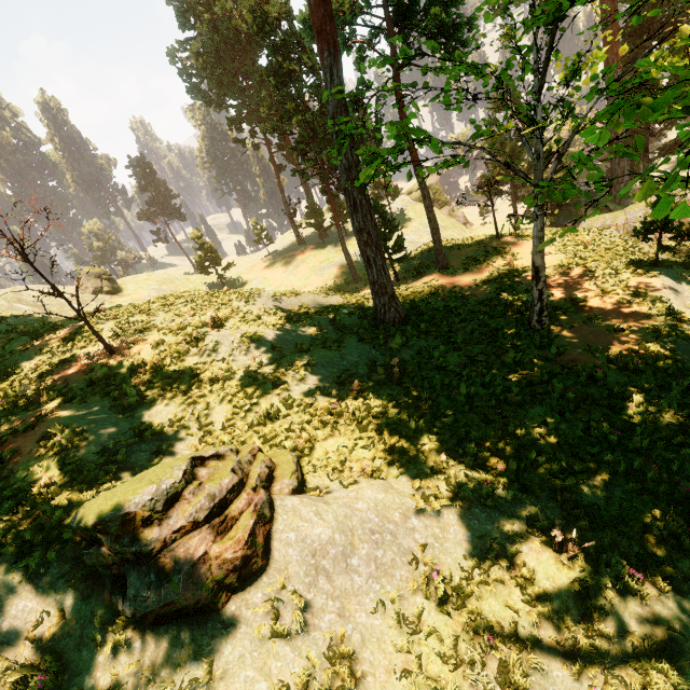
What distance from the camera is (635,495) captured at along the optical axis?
6898mm

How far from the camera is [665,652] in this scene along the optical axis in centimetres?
531

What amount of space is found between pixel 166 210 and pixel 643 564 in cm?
8297

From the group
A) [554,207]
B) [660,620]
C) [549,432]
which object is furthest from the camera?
[554,207]

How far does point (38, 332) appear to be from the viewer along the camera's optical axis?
50.2 feet

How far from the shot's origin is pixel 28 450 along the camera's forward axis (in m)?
8.38

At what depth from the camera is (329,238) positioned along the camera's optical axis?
50.3 m

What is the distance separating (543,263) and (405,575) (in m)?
10.1

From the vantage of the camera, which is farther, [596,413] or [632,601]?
[596,413]

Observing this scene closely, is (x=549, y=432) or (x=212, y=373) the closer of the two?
(x=549, y=432)

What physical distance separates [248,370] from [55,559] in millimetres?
6189

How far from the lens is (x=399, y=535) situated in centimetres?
638

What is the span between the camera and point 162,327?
13922 millimetres

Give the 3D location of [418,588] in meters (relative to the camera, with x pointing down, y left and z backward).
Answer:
(4.24, -1.29, -6.01)

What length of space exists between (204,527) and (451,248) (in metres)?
24.3

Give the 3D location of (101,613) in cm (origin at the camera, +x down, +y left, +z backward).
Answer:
(422, 382, -542)

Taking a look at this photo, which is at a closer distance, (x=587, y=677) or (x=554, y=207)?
(x=587, y=677)

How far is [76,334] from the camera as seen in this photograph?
45.8 feet

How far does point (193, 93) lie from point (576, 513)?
5402 cm

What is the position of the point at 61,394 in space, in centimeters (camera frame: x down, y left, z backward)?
(154, 886, -1080)

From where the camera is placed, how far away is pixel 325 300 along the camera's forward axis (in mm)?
18422

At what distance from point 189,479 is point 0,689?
3.89 m

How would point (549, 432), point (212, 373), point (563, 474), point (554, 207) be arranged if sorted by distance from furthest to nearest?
point (554, 207) → point (212, 373) → point (549, 432) → point (563, 474)
